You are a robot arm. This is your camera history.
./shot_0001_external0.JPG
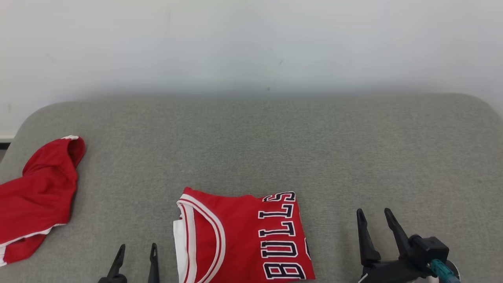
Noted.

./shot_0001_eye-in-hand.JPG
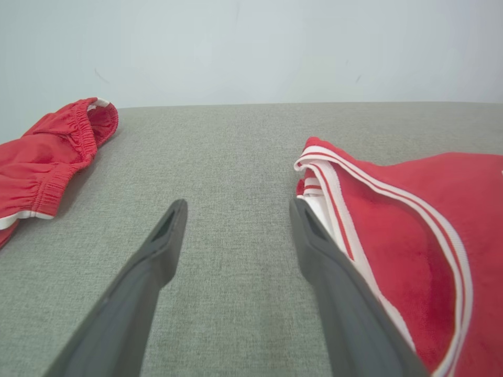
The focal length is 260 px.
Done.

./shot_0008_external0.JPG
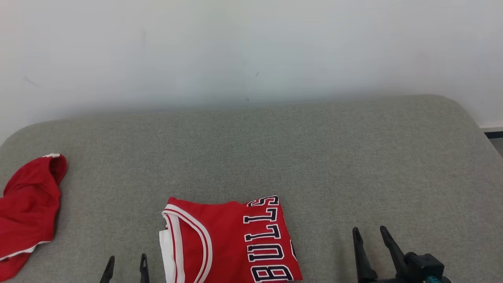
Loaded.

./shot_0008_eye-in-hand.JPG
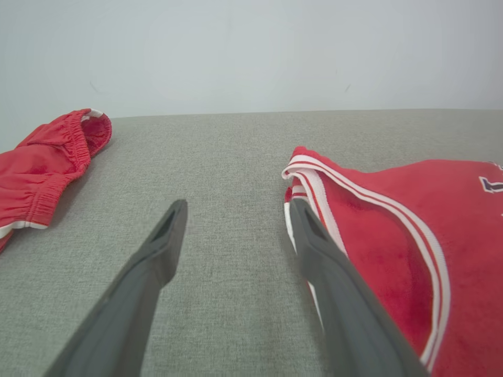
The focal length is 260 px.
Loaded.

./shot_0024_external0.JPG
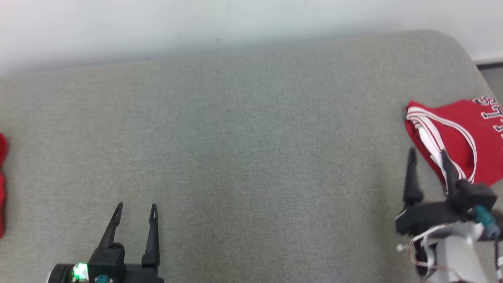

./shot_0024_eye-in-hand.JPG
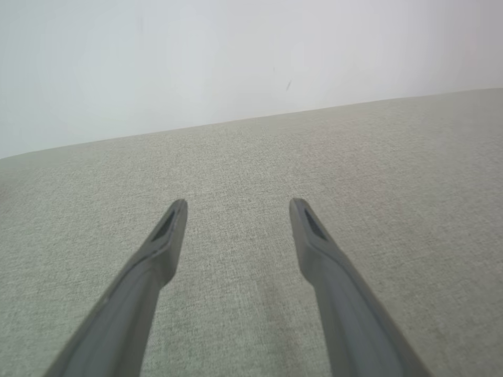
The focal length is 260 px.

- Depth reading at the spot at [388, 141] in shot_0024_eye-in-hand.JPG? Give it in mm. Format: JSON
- {"result_mm": 292}
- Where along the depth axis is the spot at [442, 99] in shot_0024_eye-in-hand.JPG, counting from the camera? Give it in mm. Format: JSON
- {"result_mm": 410}
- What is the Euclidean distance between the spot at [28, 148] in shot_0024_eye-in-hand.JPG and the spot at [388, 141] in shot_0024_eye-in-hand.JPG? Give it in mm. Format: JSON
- {"result_mm": 648}
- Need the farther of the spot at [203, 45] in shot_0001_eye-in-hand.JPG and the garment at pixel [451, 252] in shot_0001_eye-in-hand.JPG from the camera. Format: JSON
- {"result": "spot at [203, 45] in shot_0001_eye-in-hand.JPG"}
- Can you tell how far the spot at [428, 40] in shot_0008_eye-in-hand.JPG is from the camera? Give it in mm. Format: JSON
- {"result_mm": 569}
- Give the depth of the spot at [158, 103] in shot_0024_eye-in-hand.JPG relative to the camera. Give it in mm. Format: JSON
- {"result_mm": 513}
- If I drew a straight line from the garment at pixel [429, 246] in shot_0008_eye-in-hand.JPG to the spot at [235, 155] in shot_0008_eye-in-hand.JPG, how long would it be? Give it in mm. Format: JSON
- {"result_mm": 206}
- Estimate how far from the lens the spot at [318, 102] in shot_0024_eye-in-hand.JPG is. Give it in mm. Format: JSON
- {"result_mm": 598}
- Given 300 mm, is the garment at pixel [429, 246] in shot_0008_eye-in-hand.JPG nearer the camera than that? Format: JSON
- {"result": true}
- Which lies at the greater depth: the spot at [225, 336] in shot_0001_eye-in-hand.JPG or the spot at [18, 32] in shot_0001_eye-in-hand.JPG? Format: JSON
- {"result": "spot at [18, 32] in shot_0001_eye-in-hand.JPG"}
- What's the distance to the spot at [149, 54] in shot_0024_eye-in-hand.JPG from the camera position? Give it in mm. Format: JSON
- {"result_mm": 464}
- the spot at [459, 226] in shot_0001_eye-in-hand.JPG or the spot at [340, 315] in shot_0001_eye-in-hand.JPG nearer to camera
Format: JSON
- {"result": "spot at [340, 315] in shot_0001_eye-in-hand.JPG"}
